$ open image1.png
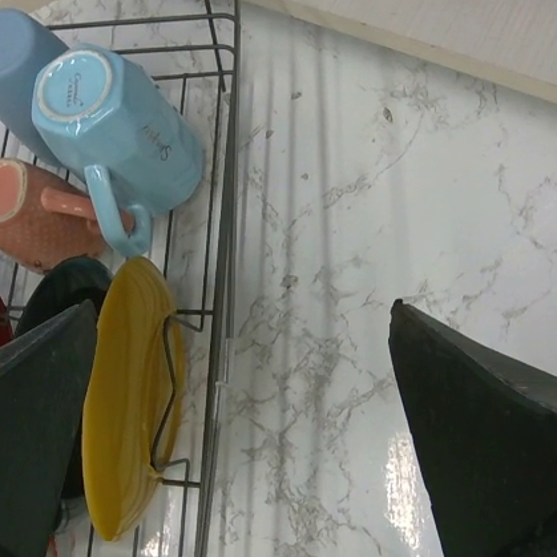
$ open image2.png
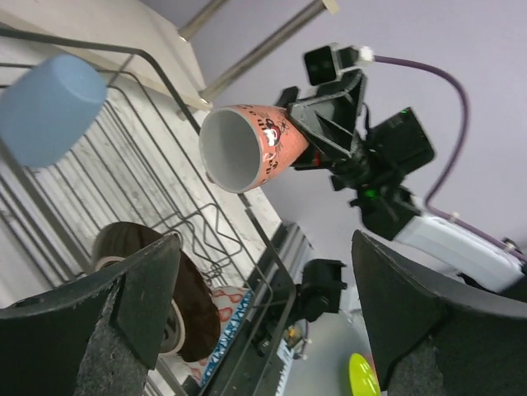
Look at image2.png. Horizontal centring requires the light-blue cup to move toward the right.
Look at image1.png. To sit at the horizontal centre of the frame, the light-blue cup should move right.
